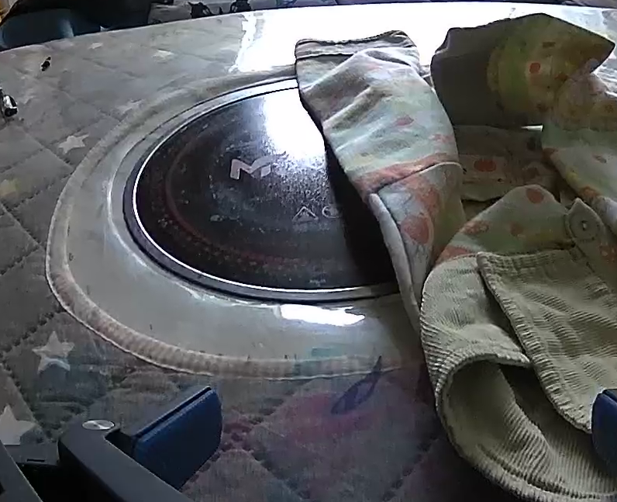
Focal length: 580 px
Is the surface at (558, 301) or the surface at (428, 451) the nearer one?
the surface at (428, 451)
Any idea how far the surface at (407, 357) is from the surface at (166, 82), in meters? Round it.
0.34 meters
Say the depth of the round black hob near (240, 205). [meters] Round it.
0.31 meters
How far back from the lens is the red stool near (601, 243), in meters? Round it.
I'd need a view that shows the red stool, and this one doesn't.
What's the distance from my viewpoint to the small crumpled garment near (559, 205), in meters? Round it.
0.25 meters
